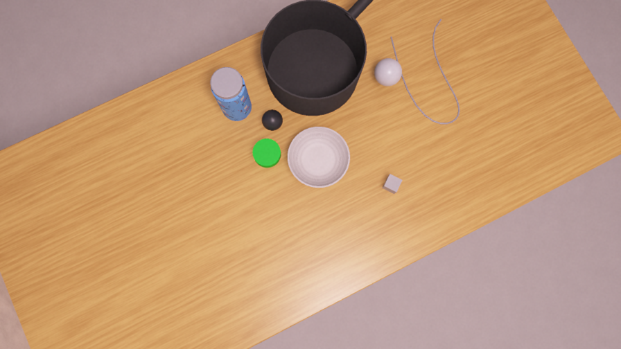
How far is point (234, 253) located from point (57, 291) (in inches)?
13.68

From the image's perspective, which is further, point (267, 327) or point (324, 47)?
point (324, 47)

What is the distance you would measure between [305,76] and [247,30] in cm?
113.1

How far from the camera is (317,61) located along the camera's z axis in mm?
1049

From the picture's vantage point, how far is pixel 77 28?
206.1cm

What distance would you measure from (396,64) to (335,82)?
0.432 ft

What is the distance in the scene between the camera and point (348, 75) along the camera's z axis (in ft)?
3.427

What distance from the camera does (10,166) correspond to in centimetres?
100.3

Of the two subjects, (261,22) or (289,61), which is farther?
(261,22)

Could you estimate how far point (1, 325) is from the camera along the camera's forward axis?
0.893 meters

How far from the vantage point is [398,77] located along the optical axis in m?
1.005

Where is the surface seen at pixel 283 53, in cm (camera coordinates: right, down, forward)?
(-5.6, -25.5, 105.0)

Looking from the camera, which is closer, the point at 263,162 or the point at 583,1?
the point at 263,162

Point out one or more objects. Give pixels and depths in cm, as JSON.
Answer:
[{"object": "ball", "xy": [387, 72], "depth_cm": 99.4}, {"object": "jar", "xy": [231, 93], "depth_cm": 88.0}, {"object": "cylinder", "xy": [266, 153], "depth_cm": 99.5}]

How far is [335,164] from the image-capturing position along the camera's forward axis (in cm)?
101.0

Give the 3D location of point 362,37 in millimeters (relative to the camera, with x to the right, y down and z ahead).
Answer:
(99, -260, 947)

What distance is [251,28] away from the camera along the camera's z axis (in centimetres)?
207.4

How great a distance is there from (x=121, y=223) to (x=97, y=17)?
4.636 feet
